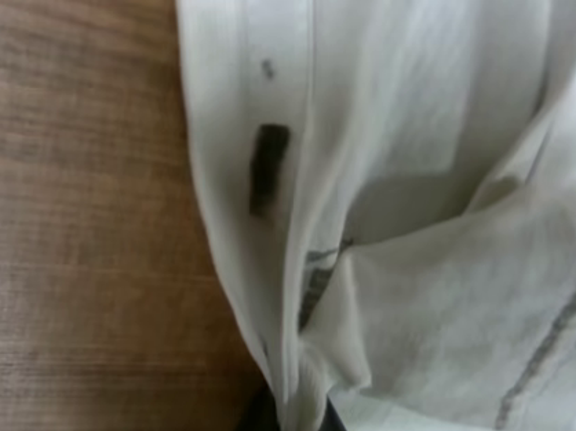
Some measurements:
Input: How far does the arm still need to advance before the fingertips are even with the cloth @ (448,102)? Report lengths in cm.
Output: About 1.7 centimeters along the axis.
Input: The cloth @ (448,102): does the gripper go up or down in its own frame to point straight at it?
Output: You'd move up.
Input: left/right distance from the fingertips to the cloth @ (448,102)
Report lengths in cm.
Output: It comes to 3.0 centimeters right.
